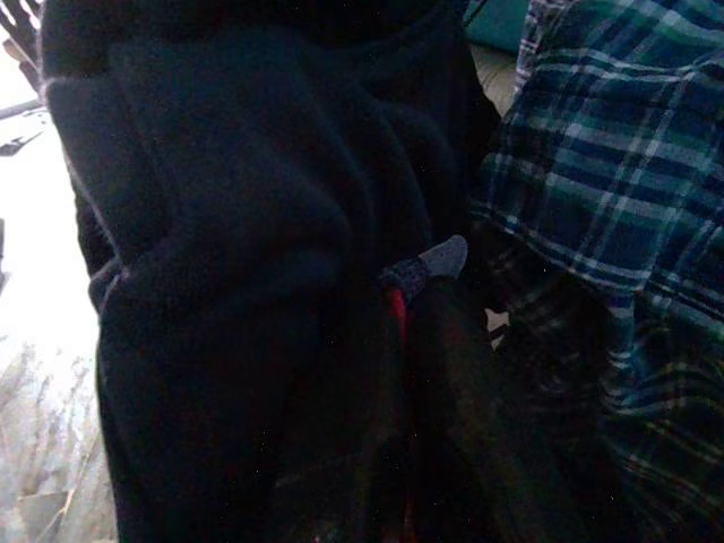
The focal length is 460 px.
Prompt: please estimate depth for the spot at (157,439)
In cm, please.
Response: Roughly 6.6 cm from the viewpoint.

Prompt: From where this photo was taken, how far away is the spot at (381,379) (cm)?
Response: 6.2 cm.

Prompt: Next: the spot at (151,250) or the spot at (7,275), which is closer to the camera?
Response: The spot at (151,250) is nearer.

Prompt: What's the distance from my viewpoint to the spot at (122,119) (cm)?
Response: It's 6.6 cm away.

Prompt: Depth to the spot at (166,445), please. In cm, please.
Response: Roughly 6.6 cm from the viewpoint.

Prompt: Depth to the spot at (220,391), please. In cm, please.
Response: The depth is 6.6 cm.

